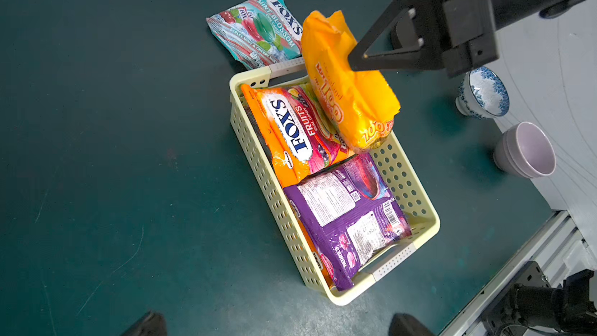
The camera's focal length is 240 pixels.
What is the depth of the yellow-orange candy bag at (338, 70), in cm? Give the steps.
Actual size ≈ 14.8 cm
Edges: (305, 19), (383, 139)
Apparent size = √((383 - 305)² + (139 - 19)²) = 143 px
Depth = focal length · actual size / apparent size = 240 · 14.8 / 143 = 24.8 cm
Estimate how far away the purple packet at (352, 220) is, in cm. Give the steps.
Actual size ≈ 12.0 cm
Edges: (327, 171), (371, 256)
Apparent size = √((371 - 327)² + (256 - 171)²) = 96 px
Depth = focal length · actual size / apparent size = 240 · 12.0 / 96 = 30.0 cm
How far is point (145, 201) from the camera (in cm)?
31.3
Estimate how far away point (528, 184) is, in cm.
55.8
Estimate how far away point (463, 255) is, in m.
0.449
